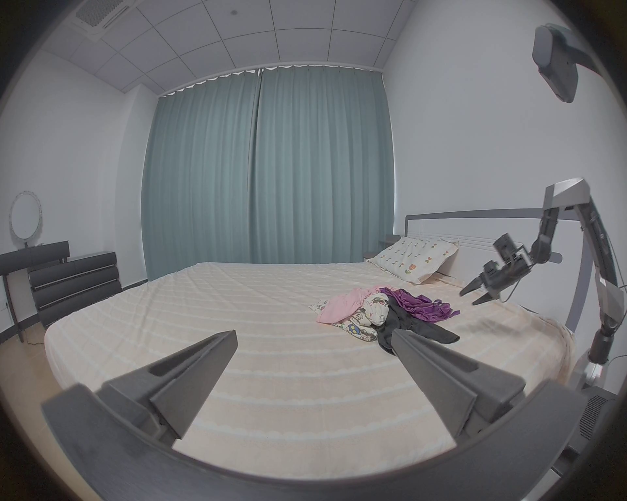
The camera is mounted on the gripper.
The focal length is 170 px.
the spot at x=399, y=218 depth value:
1690 mm.
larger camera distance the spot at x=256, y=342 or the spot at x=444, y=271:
The spot at x=444, y=271.
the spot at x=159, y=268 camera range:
1870 mm.
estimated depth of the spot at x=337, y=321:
543 mm.
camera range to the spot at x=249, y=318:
591 mm.
